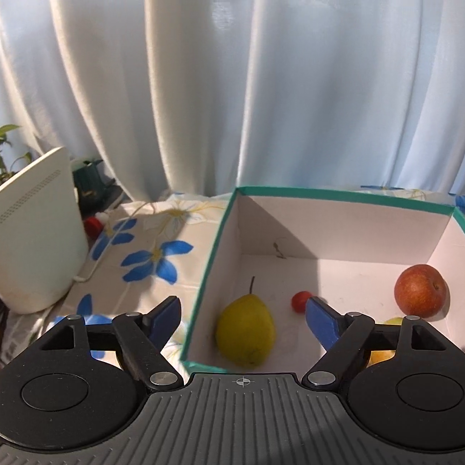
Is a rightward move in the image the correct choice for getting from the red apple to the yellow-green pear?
no
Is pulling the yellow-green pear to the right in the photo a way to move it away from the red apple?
no
